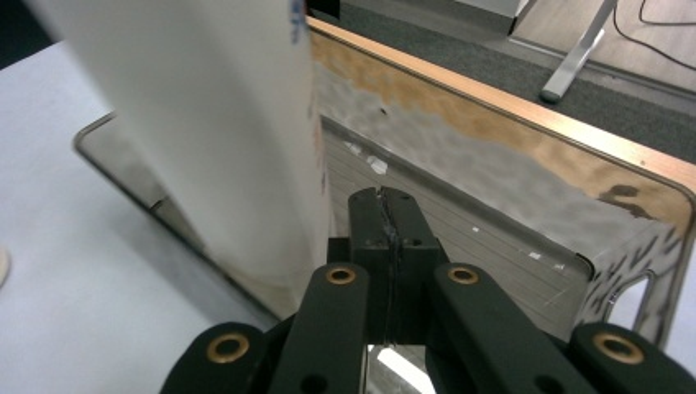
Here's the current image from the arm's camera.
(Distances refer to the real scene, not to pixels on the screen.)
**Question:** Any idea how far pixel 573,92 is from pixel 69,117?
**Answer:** 142.0 centimeters

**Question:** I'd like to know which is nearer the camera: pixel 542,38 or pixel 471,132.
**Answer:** Pixel 471,132

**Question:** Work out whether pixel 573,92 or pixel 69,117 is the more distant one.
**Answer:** Pixel 573,92

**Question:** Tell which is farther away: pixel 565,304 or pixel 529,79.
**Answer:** Pixel 529,79

